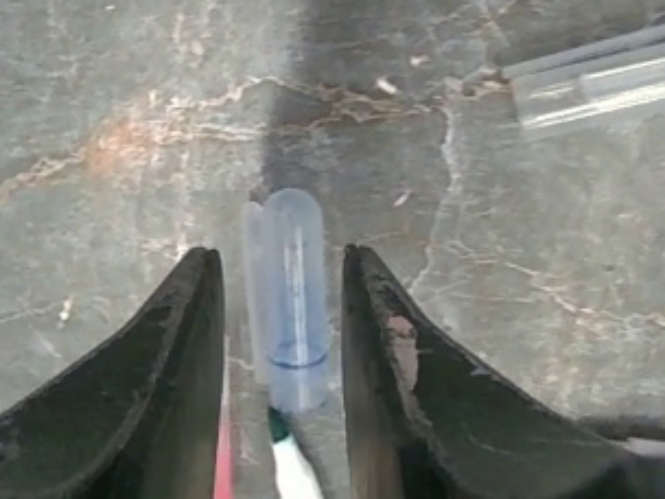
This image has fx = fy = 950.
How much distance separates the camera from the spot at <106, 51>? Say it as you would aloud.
seventeen centimetres

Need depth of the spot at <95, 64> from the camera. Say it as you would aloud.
seventeen centimetres

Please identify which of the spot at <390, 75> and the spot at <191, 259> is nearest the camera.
the spot at <191, 259>

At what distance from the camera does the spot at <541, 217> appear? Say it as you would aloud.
eighteen centimetres

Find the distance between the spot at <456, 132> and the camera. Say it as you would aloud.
seventeen centimetres

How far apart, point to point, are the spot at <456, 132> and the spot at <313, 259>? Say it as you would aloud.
four centimetres

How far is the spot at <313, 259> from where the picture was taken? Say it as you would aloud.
eighteen centimetres

